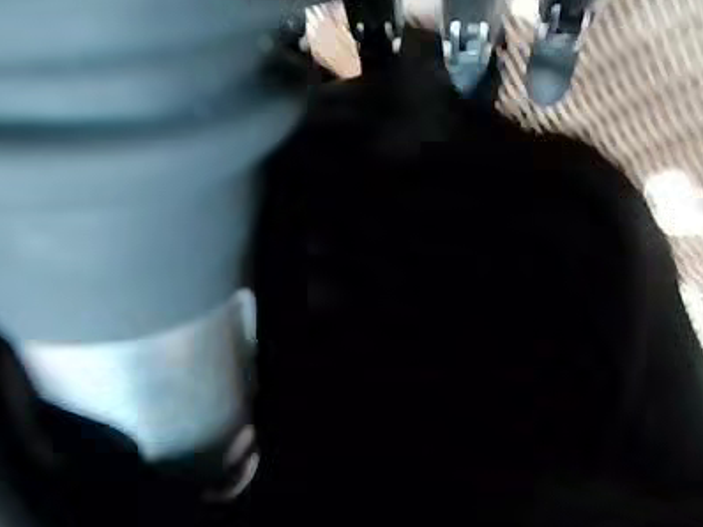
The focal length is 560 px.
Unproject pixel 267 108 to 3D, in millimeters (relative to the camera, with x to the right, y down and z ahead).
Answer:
(-9, -18, 64)

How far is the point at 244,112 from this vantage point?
62mm

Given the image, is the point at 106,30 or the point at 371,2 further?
the point at 371,2

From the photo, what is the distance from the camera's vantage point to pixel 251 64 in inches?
2.37

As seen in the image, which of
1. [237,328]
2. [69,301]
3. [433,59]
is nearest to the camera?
[69,301]

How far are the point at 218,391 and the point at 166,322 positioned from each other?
0.028 meters

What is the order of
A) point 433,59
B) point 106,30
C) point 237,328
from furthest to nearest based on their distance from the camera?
point 433,59, point 237,328, point 106,30

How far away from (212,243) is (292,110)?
2.3 cm

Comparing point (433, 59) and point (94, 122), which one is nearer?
point (94, 122)

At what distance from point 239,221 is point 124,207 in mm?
25

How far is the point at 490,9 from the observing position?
4.93 inches

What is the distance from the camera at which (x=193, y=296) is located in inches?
3.39

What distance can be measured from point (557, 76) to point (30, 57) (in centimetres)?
14.4

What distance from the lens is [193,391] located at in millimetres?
103

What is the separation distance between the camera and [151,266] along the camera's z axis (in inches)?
2.81

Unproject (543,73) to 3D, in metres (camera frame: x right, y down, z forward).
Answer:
(0.056, -0.055, 0.157)

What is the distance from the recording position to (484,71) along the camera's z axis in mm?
160

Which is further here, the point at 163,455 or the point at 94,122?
the point at 163,455

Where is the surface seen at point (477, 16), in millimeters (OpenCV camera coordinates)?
(29, -57, 127)

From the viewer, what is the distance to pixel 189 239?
0.072m

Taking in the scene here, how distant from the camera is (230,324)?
105 mm

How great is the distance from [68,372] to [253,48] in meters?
0.056
